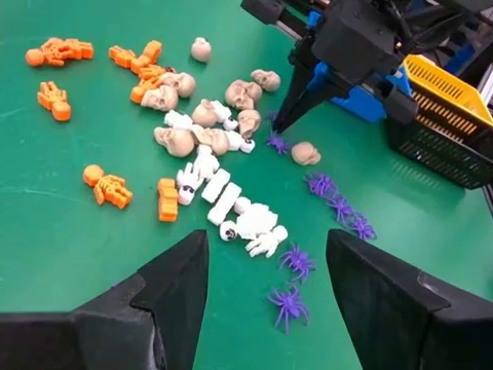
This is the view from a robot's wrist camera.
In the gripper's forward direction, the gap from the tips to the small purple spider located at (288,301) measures 8.8 cm.
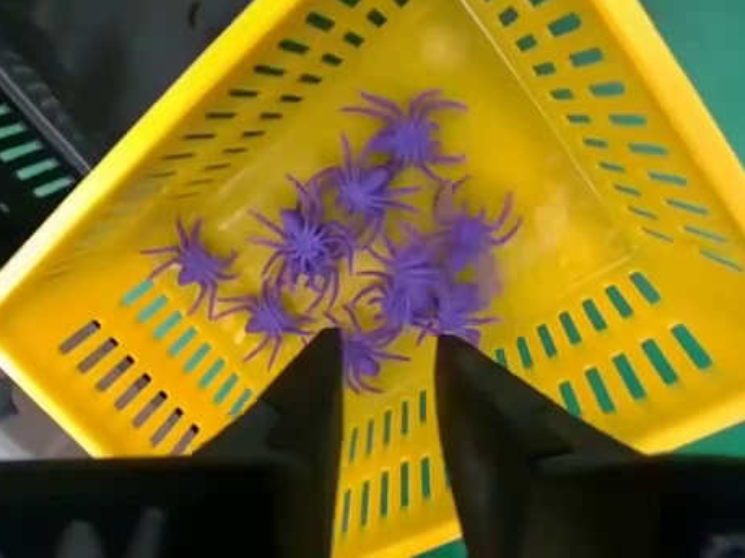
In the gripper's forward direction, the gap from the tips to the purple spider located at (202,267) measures 4.1 cm.
